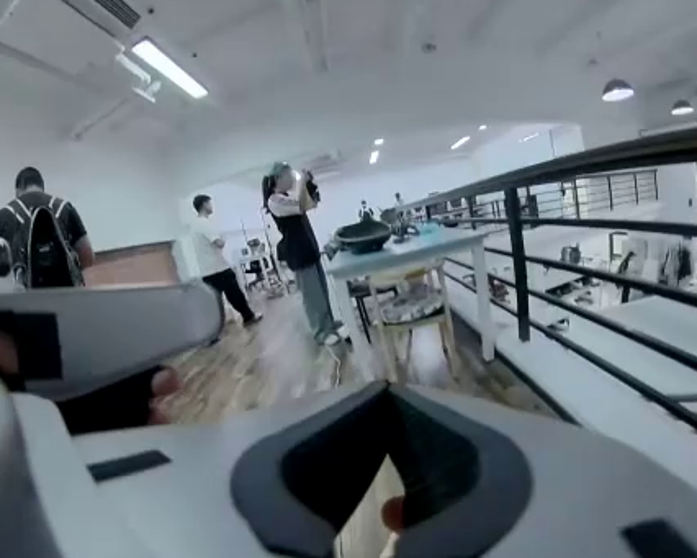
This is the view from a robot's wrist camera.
| the spot at (403, 233) camera depth | 5 ft. |
| the spot at (306, 377) depth | 5 ft. |
| depth at the spot at (316, 364) | 6 ft. |
| depth to the spot at (215, 351) | 8 ft. |
| the spot at (280, 125) distance to camera | 11 ft. |
